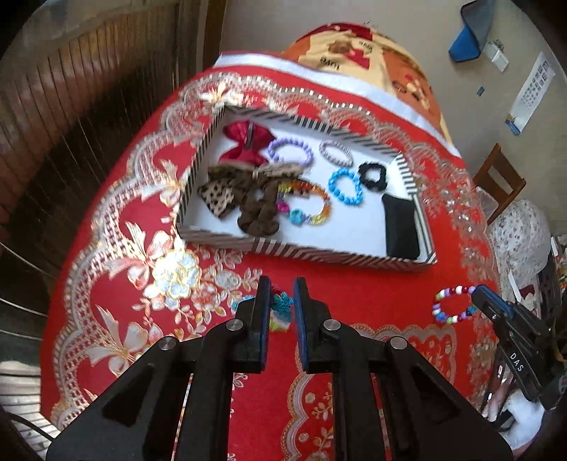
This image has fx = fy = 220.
Distance from camera to pixel (347,100) minus distance to pixel (226,343): what is it? 0.322 metres
What's farther from the viewpoint: pixel (425,173) or pixel (287,190)? pixel (425,173)
How much more distant than pixel (197,152) is pixel (386,248)? 0.038 metres
please estimate depth for pixel (117,334) 0.157 metres
Report the point-to-point distance between pixel (287,190) and pixel (347,100). 0.288 metres
